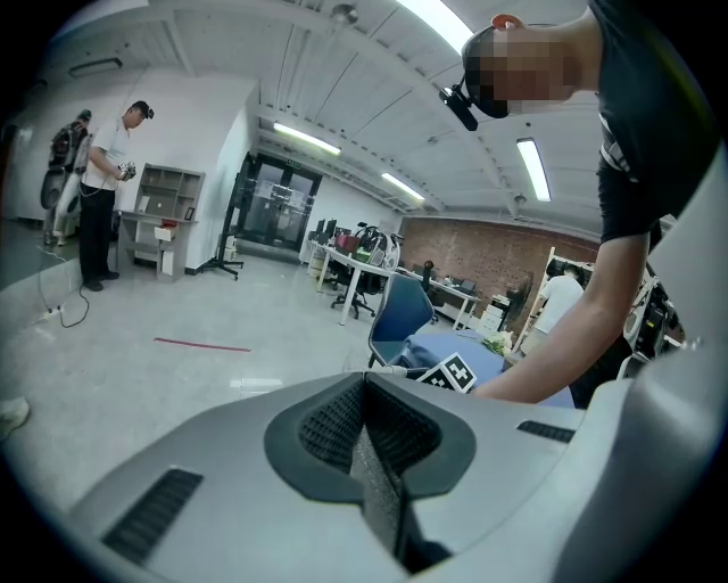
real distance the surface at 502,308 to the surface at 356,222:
4.66 m
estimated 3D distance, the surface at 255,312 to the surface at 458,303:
4.22 m
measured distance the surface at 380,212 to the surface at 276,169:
3.51 m
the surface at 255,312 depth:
1.66 m
